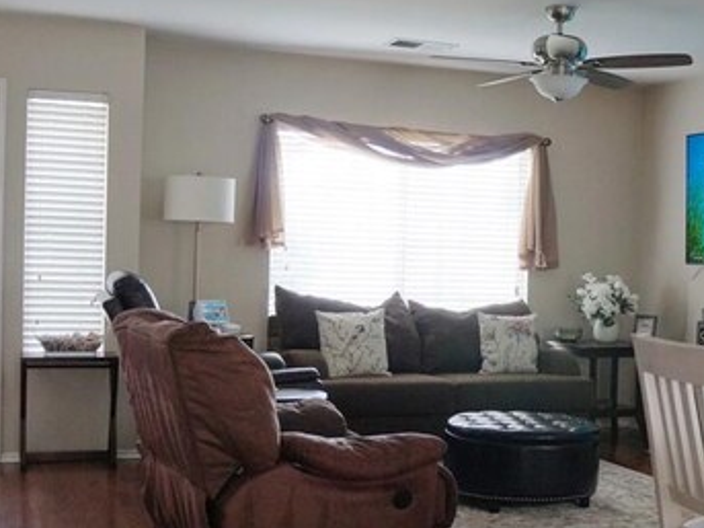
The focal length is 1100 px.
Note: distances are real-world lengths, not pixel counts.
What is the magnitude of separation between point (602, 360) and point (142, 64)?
12.6ft

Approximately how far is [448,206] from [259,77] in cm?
159

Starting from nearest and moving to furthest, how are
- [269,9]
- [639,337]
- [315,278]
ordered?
[639,337] < [269,9] < [315,278]

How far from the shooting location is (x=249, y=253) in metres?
7.33

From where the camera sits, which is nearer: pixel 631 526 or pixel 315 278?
pixel 631 526

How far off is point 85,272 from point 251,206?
3.87ft

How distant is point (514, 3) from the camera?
5634 mm

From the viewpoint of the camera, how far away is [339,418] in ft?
14.0

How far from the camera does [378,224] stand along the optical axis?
7.65 meters

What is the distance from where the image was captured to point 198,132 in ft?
23.8

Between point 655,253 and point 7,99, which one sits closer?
point 7,99

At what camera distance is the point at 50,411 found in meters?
6.63

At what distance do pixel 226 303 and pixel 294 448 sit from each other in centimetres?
363

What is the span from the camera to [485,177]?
26.0 feet

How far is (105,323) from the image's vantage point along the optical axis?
6.67 metres

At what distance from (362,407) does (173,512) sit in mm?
2453

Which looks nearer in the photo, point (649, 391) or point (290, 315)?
point (649, 391)

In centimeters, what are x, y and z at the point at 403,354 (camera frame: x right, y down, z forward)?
(33, 58, 708)

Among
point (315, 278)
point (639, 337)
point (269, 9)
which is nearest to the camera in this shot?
point (639, 337)

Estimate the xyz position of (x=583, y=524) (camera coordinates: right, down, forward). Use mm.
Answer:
(1070, 1207, 4978)

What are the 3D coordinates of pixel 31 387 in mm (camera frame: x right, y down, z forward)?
(-1848, 720, 6601)

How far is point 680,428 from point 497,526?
2609mm

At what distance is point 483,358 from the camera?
7168mm
